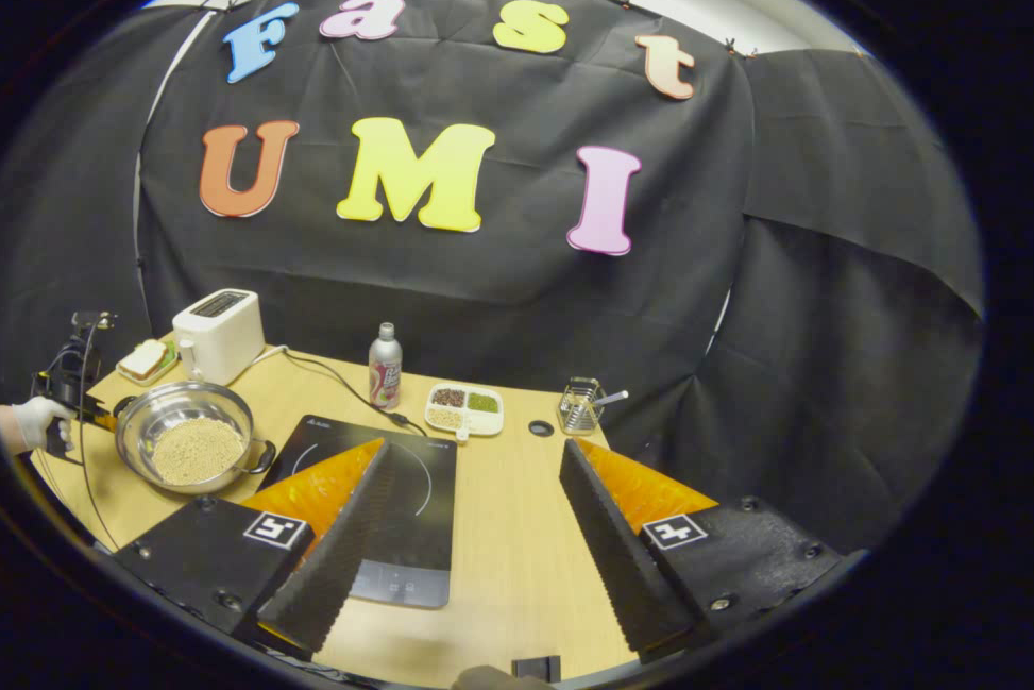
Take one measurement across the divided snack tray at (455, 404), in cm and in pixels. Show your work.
Real size ≈ 16.0 cm
Edges: (427, 403), (503, 415)
Size in pixels = √((503 − 427)² + (415 − 403)²) = 77 px
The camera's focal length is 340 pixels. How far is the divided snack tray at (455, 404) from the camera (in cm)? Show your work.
Distance from the camera = focal length × real size / size in pixels = 340 × 16.0 / 77 = 70.6 cm
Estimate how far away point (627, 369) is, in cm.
87.5
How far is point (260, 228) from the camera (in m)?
0.75
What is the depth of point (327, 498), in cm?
9.2
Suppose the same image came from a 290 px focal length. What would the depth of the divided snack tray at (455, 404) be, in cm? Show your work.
Distance from the camera = focal length × real size / size in pixels = 290 × 16.0 / 77 = 60.3 cm
